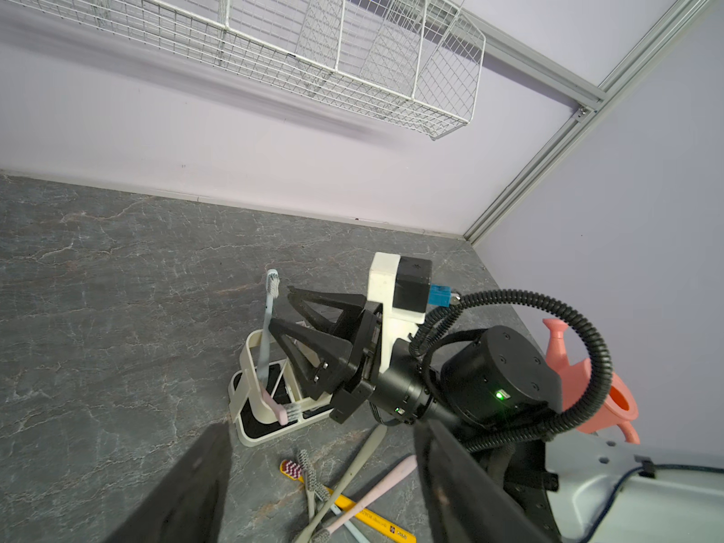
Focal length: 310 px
> Sideways distance, fingertips to the pink toothbrush @ column 406, row 466?
A) 12 centimeters to the left
B) 12 centimeters to the right
B
> What is the vertical displacement of the pink toothbrush @ column 406, row 466 from the gripper axis in the gripper frame?
A) 31 centimeters up
B) 31 centimeters down
B
> How far ahead of the fingertips, along the gripper's axis, is the pink toothbrush @ column 406, row 466?
A) 5 centimeters
B) 8 centimeters
C) 12 centimeters
D) 19 centimeters
D
